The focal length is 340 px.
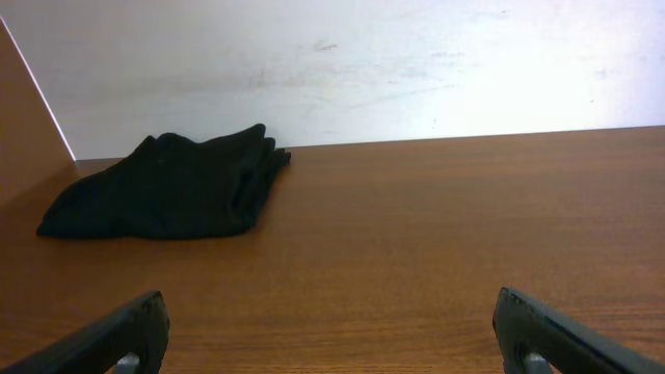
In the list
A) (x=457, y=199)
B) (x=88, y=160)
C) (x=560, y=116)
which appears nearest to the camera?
(x=457, y=199)

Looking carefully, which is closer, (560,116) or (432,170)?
(432,170)

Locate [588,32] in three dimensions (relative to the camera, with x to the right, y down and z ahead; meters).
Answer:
(0.397, -0.242, 0.520)

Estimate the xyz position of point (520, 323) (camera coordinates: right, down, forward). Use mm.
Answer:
(46, 34, 83)

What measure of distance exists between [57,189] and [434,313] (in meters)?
0.632

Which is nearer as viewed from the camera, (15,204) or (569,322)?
(569,322)

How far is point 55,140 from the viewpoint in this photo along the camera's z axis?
640 mm

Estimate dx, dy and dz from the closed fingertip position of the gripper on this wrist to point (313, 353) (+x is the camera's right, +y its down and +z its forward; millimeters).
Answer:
(-16, 99, 174)

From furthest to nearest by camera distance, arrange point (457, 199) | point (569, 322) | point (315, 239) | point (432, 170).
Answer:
point (432, 170) > point (457, 199) > point (315, 239) > point (569, 322)

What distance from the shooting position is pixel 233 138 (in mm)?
577

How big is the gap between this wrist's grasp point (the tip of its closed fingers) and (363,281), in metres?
0.246

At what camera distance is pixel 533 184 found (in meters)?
0.457

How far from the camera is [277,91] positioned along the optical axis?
588 mm

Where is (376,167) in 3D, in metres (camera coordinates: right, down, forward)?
(0.067, -0.032, 0.537)

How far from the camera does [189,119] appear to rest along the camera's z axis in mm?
621

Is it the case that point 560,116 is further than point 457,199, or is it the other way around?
point 560,116

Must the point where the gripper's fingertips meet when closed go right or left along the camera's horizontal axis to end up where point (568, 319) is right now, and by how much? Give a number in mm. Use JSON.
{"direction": "right", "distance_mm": 52}

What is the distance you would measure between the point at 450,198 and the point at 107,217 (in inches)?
17.65

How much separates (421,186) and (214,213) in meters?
0.280

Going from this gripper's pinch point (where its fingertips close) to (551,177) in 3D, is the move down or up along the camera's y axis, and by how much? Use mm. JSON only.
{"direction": "up", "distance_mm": 49}

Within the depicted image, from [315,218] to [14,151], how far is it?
541 mm

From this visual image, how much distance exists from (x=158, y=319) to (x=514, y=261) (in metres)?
0.340

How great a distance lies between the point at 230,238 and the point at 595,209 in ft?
1.446

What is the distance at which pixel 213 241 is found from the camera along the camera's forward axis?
409 mm

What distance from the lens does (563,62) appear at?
0.543 meters

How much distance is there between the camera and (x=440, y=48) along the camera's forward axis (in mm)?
540

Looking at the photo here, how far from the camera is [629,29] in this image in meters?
0.516
